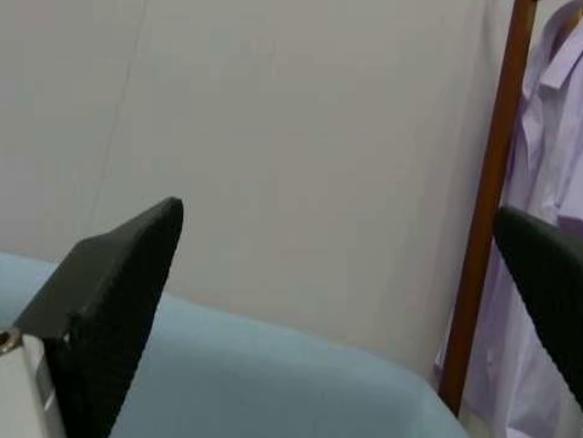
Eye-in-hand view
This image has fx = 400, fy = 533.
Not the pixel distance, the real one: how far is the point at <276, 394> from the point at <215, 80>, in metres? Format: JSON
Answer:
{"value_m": 0.358}
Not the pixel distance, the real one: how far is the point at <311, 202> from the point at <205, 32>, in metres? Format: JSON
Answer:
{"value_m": 0.259}
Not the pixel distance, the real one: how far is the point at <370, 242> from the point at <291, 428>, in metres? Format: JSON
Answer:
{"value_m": 0.294}
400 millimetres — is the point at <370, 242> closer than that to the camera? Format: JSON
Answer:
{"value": false}
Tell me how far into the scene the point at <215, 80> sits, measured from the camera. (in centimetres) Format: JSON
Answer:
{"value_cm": 58.1}
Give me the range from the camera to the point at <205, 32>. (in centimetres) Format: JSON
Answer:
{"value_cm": 57.1}
